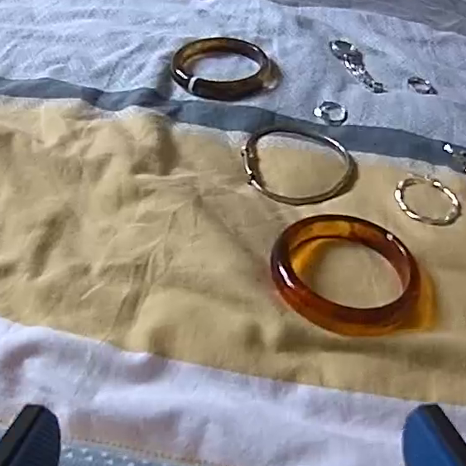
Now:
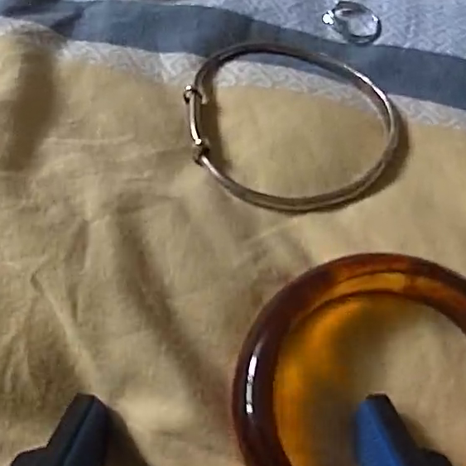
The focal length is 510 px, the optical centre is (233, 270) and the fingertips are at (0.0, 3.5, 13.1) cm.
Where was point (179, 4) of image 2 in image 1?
[235, 104]
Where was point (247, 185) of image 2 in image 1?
[273, 192]
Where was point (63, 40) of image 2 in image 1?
[174, 121]
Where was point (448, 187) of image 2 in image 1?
[377, 192]
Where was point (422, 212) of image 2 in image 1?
[362, 203]
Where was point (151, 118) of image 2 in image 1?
[225, 162]
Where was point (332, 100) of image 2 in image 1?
[318, 154]
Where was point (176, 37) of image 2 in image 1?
[235, 123]
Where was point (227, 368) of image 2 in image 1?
[265, 256]
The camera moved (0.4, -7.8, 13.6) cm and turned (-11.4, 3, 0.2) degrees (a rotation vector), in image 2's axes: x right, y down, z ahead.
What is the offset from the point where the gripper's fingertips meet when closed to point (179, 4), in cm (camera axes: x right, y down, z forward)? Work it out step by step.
Match in image 1: (235, 104)
Lens distortion: too large to triangulate
Depth by eye ≈ 17.1 cm
Right of the camera ≈ -2.0 cm
Down from the camera ≈ -9.9 cm
Offset = (right, down, depth) − fingertips = (-2.0, -9.9, 17.1) − (0.0, 3.5, 13.1) = (-2.0, -13.4, 4.0) cm
Would closing now pinch that exact spot? no
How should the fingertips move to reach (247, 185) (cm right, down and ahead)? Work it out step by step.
Match in image 1: (273, 192)
Lens distortion: small
Without the rotation = (273, 192) rotated by (11.4, -3, -0.2) degrees = (247, 84)
Disparity in y = 84 − 185 = -101 px
Pixels from centre = 84 − 270 = -186 px
Depth = (focal length × move down − pixels from centre × move ahead) / disparity = (510 × (-7.8) − (-186) × 13.6) / (-101) = (-3978 − (-2529.6)) / (-101) = -1448.4 / (-101) = 14.3 cm
Right of the camera = (x − centre x) × depth / focal length = (247 − 233) × 14.3 / 510 = 0.4 cm
Down from the camera = (y − centre y) × depth / focal length = (185 − 270) × 14.3 / 510 = -2.4 cm
Offset = (right, down, depth) − fingertips = (0.4, -2.4, 14.3) − (0.0, 3.5, 13.1) = (0.4, -5.9, 1.2) cm
Would closing now pinch that exact spot? no
